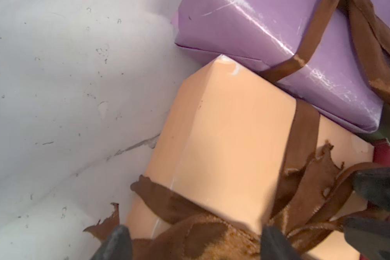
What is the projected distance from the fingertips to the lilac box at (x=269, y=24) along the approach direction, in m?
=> about 0.080m
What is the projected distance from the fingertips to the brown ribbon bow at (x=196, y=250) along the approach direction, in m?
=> about 0.009m
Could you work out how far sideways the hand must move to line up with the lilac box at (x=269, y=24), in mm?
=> 37mm right
